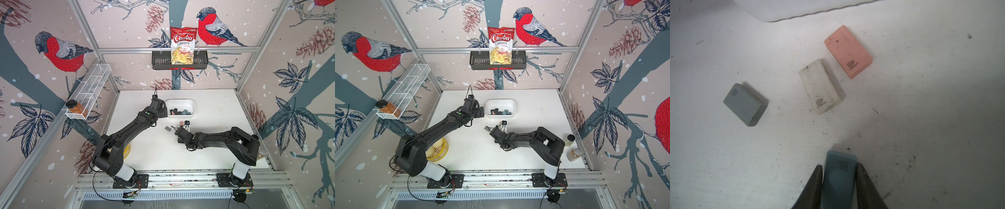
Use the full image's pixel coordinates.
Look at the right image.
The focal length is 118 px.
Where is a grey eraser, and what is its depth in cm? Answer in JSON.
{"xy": [746, 105], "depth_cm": 12.0}
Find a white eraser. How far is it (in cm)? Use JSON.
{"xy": [820, 86], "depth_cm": 10.7}
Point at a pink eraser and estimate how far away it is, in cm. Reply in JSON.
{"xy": [848, 51], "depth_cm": 10.7}
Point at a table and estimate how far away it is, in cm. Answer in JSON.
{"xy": [924, 90], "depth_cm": 9.8}
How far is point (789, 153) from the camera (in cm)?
11.2
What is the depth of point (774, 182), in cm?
11.1
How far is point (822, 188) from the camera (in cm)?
8.9
